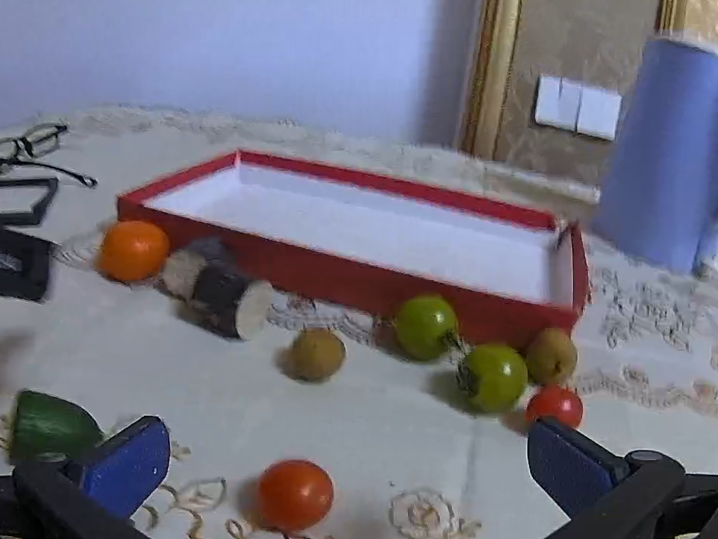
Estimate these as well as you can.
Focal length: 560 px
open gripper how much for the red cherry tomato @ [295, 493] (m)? 0.026 m.
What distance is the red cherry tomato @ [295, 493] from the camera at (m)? 0.177 m.
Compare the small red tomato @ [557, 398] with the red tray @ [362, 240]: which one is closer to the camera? The small red tomato.
